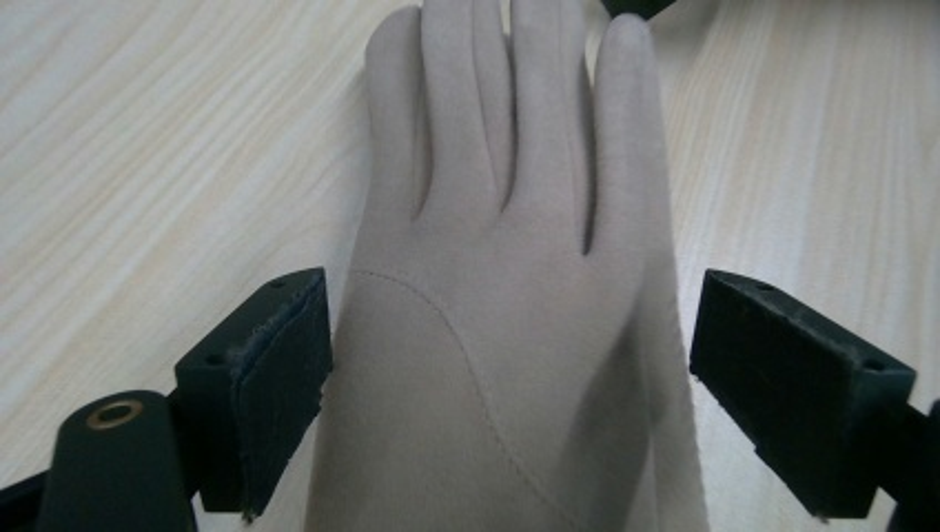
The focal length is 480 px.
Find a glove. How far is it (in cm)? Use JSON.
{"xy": [499, 309], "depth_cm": 11.3}
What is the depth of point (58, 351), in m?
0.130
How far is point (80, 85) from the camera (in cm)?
16.7
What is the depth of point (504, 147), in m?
0.152
